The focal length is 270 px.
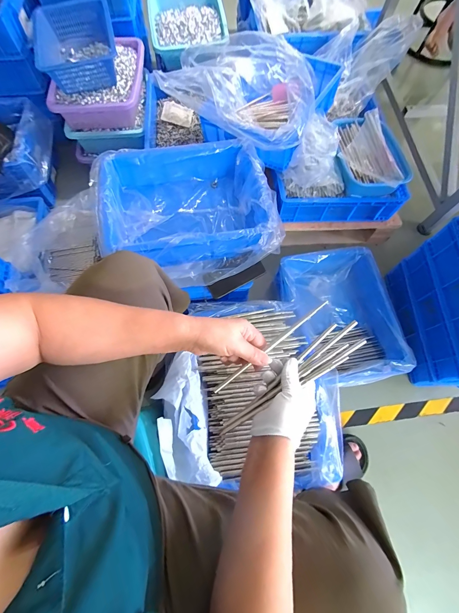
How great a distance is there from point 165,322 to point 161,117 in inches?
40.58

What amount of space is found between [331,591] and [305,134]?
3.032 feet

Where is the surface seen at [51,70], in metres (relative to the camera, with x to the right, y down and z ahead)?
(-0.520, -0.691, 0.800)

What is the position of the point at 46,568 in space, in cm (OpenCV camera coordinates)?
(-11.0, 15.7, 16.4)

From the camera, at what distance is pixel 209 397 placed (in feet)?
2.098

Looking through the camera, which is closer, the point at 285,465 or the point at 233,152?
the point at 285,465

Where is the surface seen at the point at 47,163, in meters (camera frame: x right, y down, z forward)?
(-0.649, -0.508, 0.975)

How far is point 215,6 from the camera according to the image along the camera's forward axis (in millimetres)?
1105

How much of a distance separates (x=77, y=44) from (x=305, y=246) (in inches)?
42.67

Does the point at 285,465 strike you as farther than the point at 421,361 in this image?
No

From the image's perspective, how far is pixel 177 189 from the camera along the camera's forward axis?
0.837 m

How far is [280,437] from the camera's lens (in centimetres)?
33.7

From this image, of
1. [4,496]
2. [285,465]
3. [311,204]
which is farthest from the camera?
[311,204]

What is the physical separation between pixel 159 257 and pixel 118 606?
0.600 metres

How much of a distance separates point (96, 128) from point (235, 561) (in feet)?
4.036

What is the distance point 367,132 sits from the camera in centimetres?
85.8

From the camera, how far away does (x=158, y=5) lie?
1082 millimetres

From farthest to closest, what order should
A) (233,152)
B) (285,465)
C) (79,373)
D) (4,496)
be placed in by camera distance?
(233,152)
(79,373)
(285,465)
(4,496)

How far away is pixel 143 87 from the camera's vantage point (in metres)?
1.029

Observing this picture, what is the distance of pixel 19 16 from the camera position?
88.2 cm

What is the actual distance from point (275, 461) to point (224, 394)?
12.81 inches

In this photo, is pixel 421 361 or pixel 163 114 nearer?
pixel 421 361

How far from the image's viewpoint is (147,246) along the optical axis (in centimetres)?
64.1
